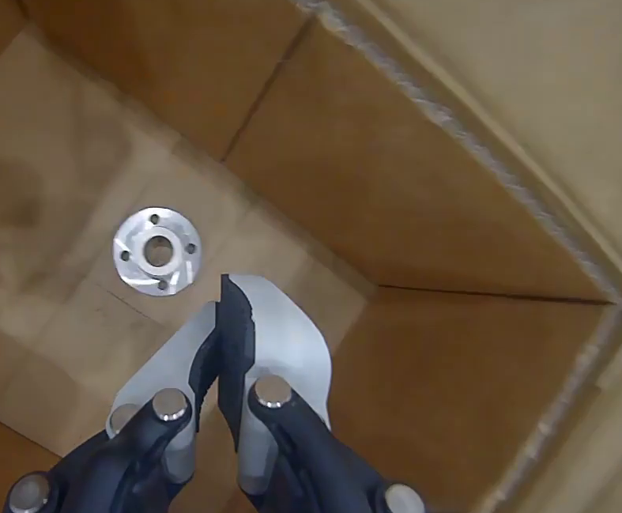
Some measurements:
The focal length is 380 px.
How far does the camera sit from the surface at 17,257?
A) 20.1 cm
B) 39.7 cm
A)
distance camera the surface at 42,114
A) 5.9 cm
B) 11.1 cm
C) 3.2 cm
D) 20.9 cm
D)
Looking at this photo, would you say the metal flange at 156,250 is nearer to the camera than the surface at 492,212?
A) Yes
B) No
B)
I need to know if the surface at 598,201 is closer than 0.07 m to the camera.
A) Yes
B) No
B)
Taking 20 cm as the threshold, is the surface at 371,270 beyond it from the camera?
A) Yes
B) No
A)
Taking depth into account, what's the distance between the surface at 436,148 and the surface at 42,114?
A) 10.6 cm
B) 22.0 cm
B)
